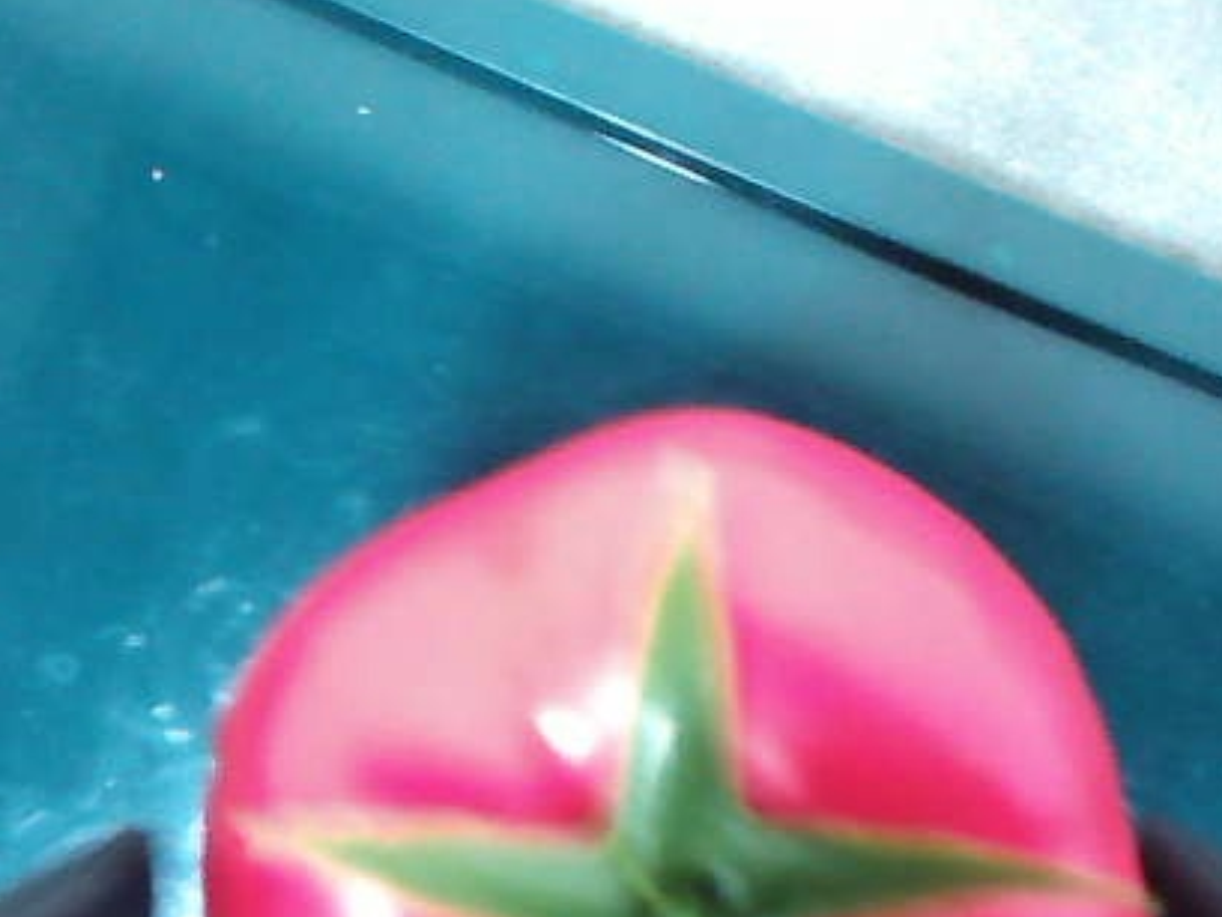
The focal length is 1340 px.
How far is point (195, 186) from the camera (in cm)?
15.7
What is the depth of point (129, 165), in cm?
15.8
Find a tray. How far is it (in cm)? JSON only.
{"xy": [183, 222], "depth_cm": 15.7}
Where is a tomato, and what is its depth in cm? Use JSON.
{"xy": [673, 903], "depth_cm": 8.6}
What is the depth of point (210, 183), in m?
0.157
